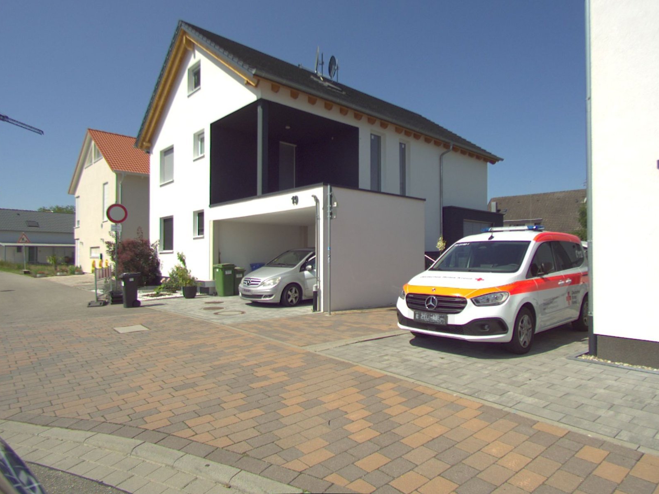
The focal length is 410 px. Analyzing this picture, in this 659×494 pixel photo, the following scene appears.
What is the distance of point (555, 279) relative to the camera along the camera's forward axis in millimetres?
6439

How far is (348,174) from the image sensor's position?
15.3 metres

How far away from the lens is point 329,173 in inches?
634

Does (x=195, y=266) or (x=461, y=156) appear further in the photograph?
(x=461, y=156)

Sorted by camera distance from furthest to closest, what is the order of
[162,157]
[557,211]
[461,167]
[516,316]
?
[557,211], [461,167], [162,157], [516,316]

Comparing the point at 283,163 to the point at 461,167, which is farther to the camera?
the point at 461,167

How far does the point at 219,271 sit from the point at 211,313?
3846 millimetres

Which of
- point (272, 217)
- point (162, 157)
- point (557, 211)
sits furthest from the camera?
point (557, 211)

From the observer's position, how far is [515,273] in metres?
5.76

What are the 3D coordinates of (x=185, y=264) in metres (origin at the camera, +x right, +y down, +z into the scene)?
(-5.53, 0.67, 15.69)

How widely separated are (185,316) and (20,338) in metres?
3.20

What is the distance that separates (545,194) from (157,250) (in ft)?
170

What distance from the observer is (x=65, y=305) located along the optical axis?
12.5 metres

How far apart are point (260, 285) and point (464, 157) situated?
1358 cm

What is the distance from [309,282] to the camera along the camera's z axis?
11031 mm

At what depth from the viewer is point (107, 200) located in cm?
2365

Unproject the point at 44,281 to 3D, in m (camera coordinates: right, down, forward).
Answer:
(-16.51, 1.97, 23.60)

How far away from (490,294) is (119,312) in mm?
9259

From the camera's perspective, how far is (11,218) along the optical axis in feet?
188

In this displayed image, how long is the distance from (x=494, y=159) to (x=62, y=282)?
80.1 feet

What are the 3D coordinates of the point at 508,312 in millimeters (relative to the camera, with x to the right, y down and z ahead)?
(2270, 808, 5252)

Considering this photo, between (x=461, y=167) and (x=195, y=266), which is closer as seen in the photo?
(x=195, y=266)

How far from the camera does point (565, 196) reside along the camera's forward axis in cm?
5220
